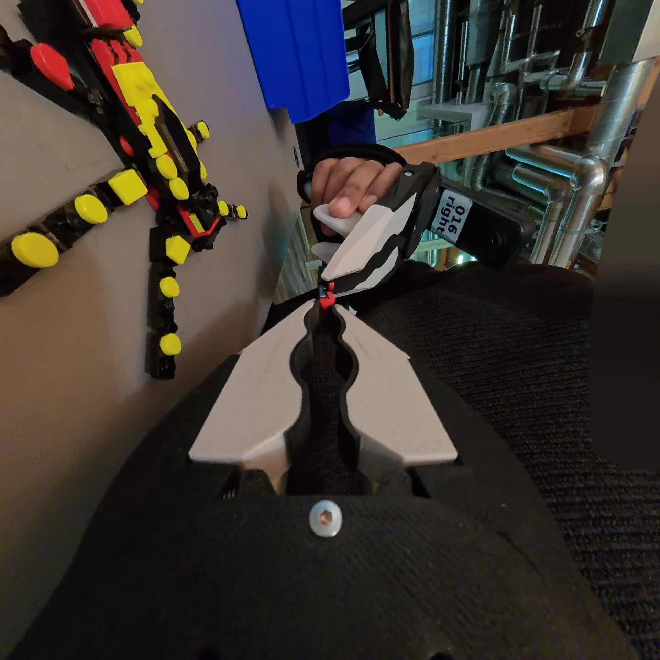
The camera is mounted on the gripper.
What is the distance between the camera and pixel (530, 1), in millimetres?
Measured from the camera, pixel (530, 1) is 2992 mm away.

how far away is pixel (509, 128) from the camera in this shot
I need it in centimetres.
Along the camera's viewing axis, pixel (509, 128) is 235.5 cm out.

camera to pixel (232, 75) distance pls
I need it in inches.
Pixel (232, 75) lies at roughly 9.4 in from the camera.

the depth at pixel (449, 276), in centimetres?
Pixel (449, 276) appears at a camera distance of 30.2 cm.

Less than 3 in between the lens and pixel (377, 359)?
no

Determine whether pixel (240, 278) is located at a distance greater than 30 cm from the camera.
no

